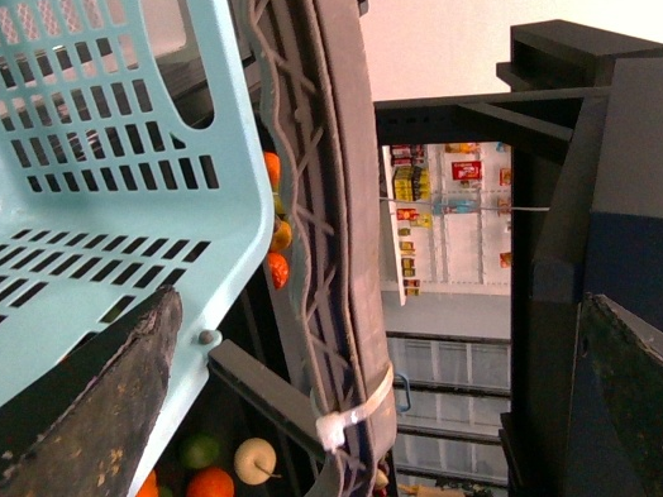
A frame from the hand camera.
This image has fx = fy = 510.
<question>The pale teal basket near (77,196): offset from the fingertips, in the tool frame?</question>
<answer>191mm to the left, then 108mm down, then 233mm forward</answer>
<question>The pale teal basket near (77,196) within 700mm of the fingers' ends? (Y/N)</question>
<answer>Y</answer>
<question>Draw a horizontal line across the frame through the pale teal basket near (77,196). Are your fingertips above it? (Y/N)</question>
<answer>N</answer>
